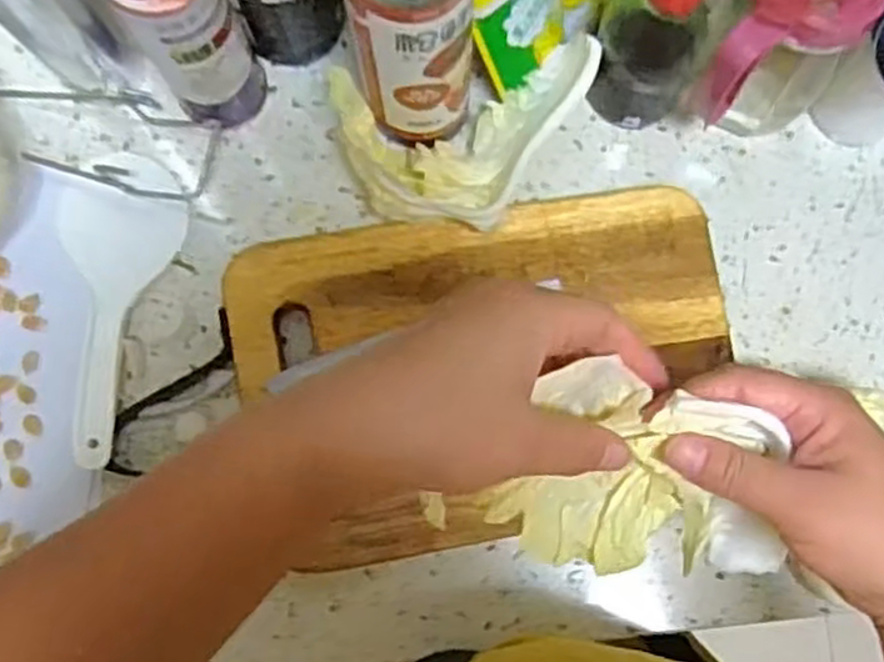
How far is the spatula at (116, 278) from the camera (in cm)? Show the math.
Edges: (154, 193), (80, 466)
Actual size ≈ 16.8 cm
Size in the image = √((154 - 80)² + (466 - 193)²) = 283 px
Focal length ≈ 890 px
Depth = focal length × actual size / size in the image = 890 × 16.8 / 283 = 52.8 cm
